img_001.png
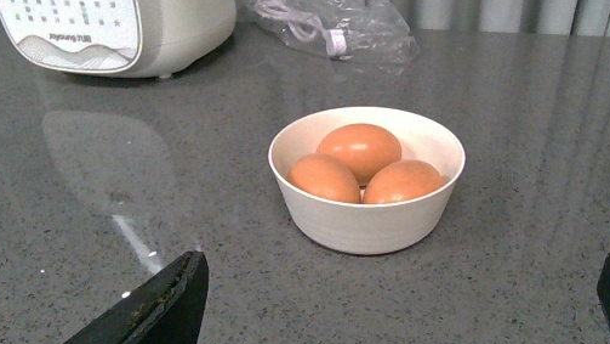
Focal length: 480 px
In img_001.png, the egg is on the right.
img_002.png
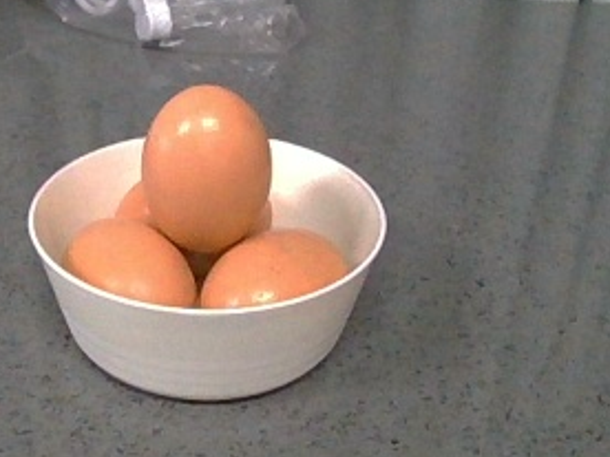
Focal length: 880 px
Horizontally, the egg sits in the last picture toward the left.
